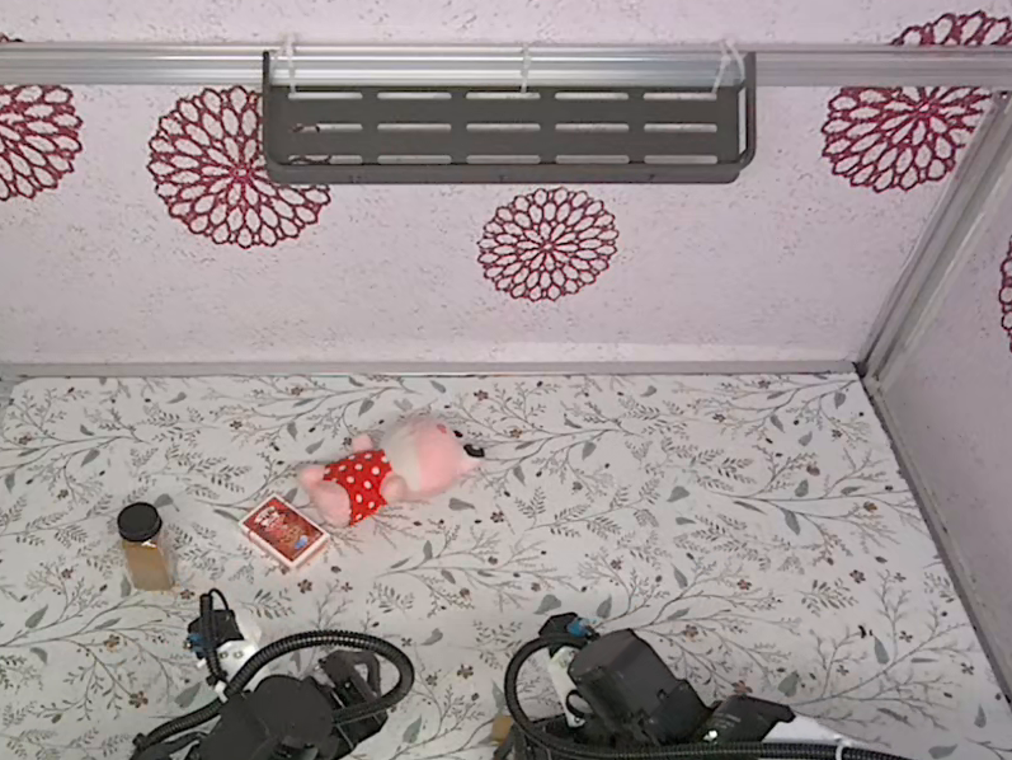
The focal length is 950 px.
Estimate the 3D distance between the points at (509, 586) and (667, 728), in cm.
36.8
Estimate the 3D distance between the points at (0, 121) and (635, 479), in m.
0.817
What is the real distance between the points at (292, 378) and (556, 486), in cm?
36.8
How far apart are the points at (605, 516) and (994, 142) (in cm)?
57.0
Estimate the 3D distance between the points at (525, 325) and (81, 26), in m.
0.631
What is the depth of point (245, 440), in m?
1.164
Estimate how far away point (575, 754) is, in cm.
76.9
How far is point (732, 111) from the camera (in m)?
0.951
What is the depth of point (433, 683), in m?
0.956
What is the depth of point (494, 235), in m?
1.135
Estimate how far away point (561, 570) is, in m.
1.051
